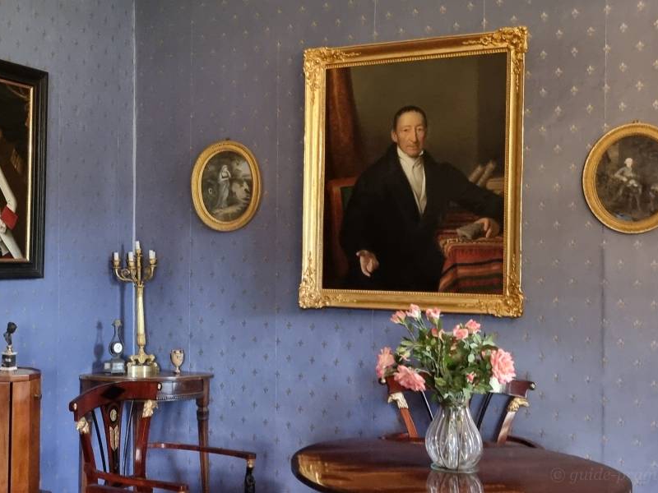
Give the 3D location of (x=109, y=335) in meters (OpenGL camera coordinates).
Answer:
(-1.42, -0.58, -5.00)

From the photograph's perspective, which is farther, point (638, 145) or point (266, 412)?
point (266, 412)

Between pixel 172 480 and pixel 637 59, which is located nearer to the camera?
pixel 637 59

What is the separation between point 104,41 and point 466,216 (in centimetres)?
261

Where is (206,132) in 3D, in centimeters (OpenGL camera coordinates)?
(-78, 73, -493)

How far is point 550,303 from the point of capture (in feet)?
13.2

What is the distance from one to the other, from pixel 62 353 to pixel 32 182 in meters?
1.04

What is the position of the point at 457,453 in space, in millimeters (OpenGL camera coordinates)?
(510, -819, -3036)

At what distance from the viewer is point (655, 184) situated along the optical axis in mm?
3820

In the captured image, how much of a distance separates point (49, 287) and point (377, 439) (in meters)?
2.16

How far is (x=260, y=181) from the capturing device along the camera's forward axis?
4.72 metres

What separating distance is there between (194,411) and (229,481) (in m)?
0.50

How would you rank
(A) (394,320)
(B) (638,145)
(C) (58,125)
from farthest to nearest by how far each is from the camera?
(C) (58,125), (B) (638,145), (A) (394,320)

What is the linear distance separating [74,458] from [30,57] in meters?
2.42

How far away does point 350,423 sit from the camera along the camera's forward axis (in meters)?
4.47

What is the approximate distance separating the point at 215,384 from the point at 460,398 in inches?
88.3

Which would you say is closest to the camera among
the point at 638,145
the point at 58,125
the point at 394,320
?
the point at 394,320

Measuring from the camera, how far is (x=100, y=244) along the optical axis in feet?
16.2

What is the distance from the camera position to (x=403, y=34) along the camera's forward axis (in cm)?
441

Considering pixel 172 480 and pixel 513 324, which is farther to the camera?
pixel 172 480

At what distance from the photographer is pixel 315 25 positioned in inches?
182

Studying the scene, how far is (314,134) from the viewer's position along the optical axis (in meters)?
4.55

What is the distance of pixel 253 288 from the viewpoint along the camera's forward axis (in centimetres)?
475
